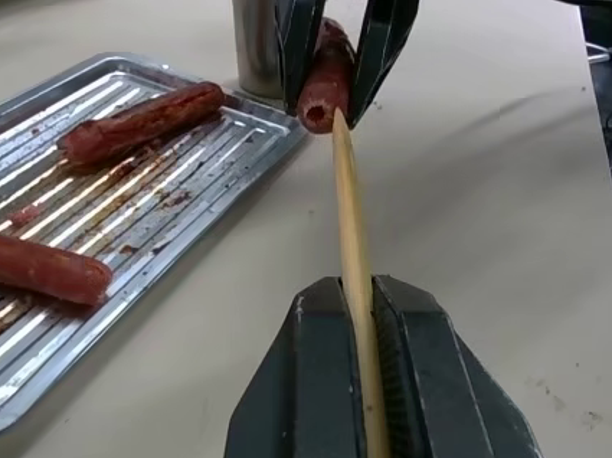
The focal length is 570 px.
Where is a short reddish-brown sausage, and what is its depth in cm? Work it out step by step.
Position in the image: (326, 90)
Opposite edges: (310, 72), (348, 83)
Apparent span = √((348 − 310)² + (83 − 72)²) = 40 px
Real span ≈ 1.2 cm
Distance from the camera = focal length × real span ÷ apparent span = 570 × 1.2 ÷ 40 = 17.1 cm
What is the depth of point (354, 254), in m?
0.110
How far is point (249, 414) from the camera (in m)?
0.067
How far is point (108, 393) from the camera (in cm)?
17.0
